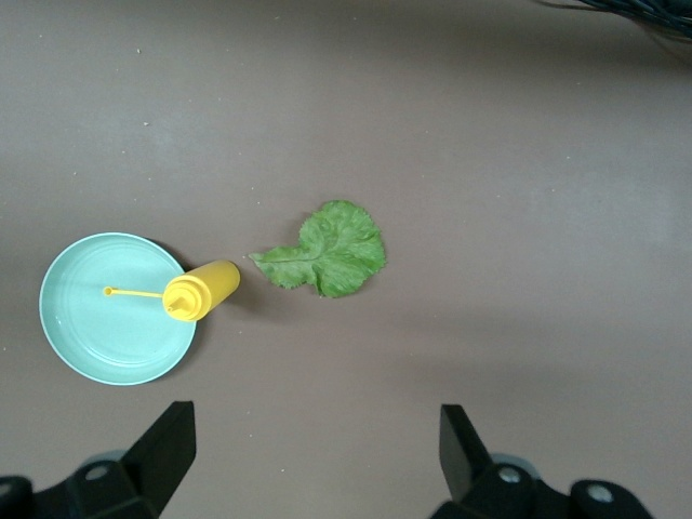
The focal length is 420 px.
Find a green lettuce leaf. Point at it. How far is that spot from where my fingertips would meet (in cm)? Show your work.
Where the fingertips would meet: pixel (320, 413), depth ≈ 16.4 cm
Green lettuce leaf: pixel (340, 251), depth ≈ 54.4 cm
Ahead = object depth - fingertip depth = 54.4 - 16.4 = 38.0 cm
Right of the fingertips ≈ 0.1 cm
Down from the fingertips ≈ -7.3 cm
Total distance = sqrt(ahead^2 + right^2 + down^2) = sqrt(38.0^2 + 0.1^2 + (-7.3)^2) = 38.7 cm
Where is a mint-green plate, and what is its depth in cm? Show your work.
Pixel: (116, 340)
Opposite edges: (98, 235), (132, 384)
Apparent size = sqrt((132 - 98)^2 + (384 - 235)^2) = 153 px
Physical size ≈ 20.0 cm
Depth = focal length * physical size / apparent size = 420 * 20.0 / 153 = 54.9 cm
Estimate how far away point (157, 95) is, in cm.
52.9
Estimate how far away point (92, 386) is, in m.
0.57
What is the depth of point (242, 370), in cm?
56.9
